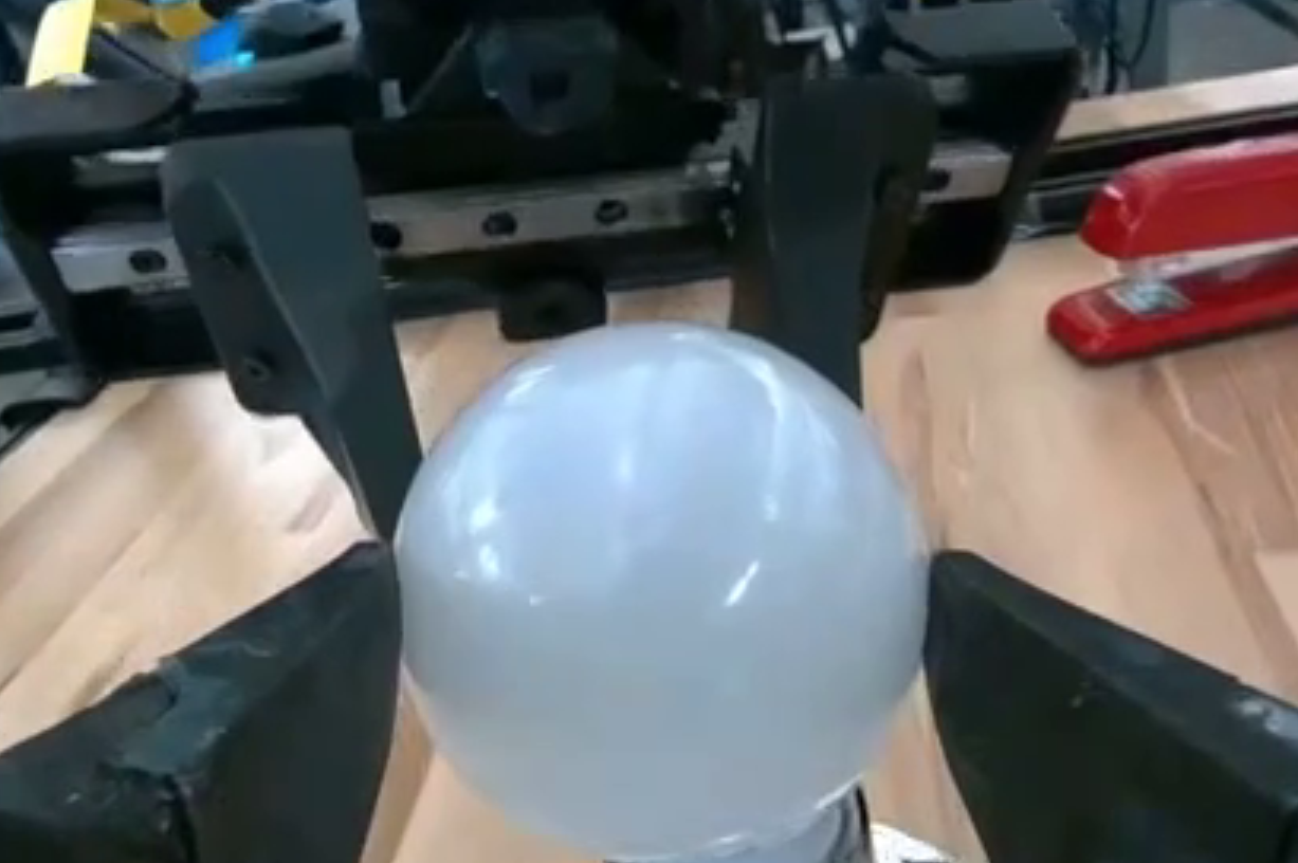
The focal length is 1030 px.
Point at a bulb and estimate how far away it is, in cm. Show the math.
Pixel: (658, 544)
Endpoints: (634, 328), (693, 852)
Size in the image = sqrt((693 - 634)**2 + (852 - 328)**2) = 527 px
True size ~ 5.2 cm
Depth = focal length * true size / size in the image = 1030 * 5.2 / 527 = 10.2 cm
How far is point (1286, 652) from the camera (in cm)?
24.3
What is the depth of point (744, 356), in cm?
10.5
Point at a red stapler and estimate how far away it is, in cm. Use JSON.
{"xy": [1271, 230], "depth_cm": 34.0}
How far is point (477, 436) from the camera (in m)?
0.106
